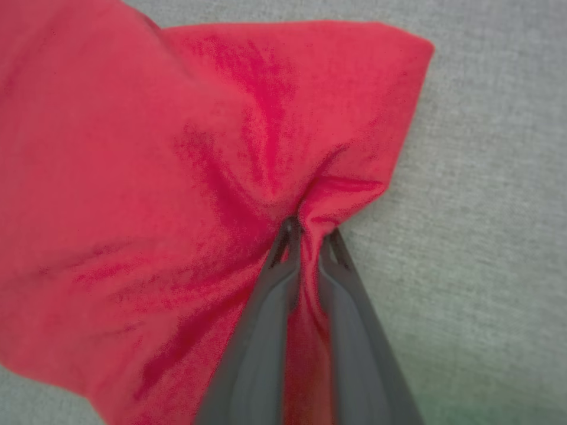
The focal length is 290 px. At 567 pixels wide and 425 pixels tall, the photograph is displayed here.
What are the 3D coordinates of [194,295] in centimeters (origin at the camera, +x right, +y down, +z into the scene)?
(-3.1, 2.9, 10.5)

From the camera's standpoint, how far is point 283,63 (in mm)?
100

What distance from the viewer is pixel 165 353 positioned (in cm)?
10.4

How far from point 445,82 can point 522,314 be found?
0.083m

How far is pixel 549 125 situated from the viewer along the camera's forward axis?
0.089 meters

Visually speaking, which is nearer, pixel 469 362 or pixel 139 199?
pixel 469 362

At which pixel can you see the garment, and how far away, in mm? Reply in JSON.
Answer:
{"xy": [113, 207], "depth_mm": 113}

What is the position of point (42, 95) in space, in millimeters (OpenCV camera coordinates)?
(-102, -50, 128)

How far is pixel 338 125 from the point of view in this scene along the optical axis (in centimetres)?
9.5

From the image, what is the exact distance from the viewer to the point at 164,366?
10.5cm

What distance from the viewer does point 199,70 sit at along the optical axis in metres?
0.113

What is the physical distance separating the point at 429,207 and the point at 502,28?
78mm

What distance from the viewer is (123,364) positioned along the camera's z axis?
0.107m

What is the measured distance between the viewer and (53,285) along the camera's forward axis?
0.119 meters

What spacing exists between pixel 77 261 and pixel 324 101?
0.109 metres

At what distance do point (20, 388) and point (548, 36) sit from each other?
251mm

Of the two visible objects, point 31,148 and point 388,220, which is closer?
point 388,220

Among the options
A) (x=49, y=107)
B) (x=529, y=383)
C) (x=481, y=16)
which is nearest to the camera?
(x=529, y=383)
